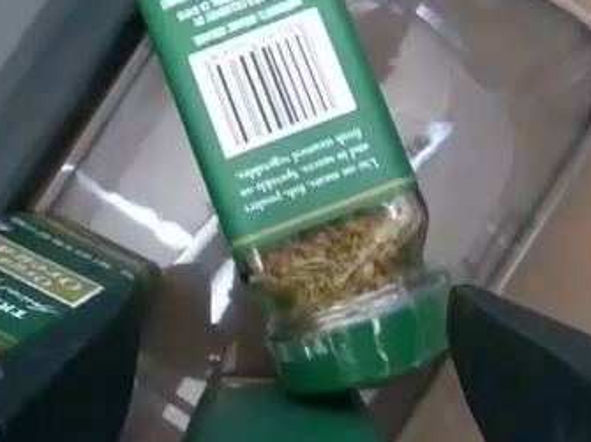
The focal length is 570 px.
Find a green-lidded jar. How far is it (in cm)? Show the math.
Position in the image: (316, 198)
Endpoints: (205, 180), (389, 109)
Size in the image = sqrt((389 - 205)^2 + (180 - 109)^2) = 197 px
Physical size ≈ 4.0 cm
Depth = focal length * physical size / size in the image = 570 * 4.0 / 197 = 11.6 cm
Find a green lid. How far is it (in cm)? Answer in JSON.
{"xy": [348, 356], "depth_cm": 11.8}
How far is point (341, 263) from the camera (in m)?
0.118
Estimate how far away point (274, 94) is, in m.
0.115
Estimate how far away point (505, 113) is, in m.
0.162
